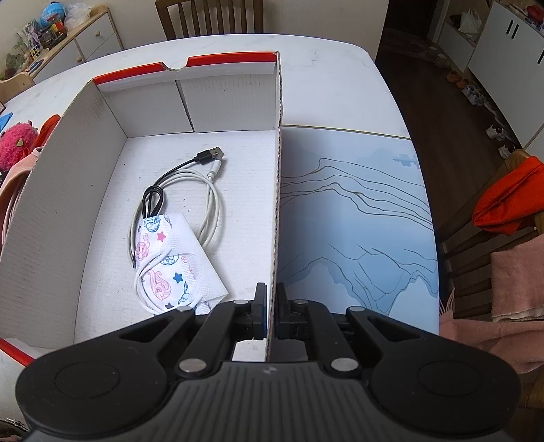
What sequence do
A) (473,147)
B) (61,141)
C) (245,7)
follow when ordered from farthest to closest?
(473,147) → (245,7) → (61,141)

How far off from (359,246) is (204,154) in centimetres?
17.1

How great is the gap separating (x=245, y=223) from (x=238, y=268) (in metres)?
0.040

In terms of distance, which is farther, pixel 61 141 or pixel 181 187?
pixel 181 187

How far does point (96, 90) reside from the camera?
19.5 cm

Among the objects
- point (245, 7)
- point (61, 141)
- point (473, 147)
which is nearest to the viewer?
point (61, 141)

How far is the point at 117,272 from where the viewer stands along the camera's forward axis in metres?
0.201

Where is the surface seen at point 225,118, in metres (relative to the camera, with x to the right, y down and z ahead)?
(-0.048, -0.107, 0.249)

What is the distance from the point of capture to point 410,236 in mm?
207

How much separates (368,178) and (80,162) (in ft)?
0.952

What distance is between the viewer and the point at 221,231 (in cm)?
21.6

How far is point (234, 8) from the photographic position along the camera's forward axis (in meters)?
0.734

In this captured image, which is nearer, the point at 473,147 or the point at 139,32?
the point at 139,32

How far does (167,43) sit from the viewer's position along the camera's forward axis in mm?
388

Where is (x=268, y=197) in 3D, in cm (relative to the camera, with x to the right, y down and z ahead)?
(-0.3, -2.1, 22.8)

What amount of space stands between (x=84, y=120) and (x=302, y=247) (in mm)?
249

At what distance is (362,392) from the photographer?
0.042 meters

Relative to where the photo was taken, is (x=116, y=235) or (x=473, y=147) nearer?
(x=116, y=235)

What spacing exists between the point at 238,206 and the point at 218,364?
0.588 ft

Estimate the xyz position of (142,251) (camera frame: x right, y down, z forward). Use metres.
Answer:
(-0.117, 0.028, 0.208)

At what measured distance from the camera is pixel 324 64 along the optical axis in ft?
1.055

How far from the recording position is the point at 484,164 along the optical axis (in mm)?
1093

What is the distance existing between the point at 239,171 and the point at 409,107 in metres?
1.501
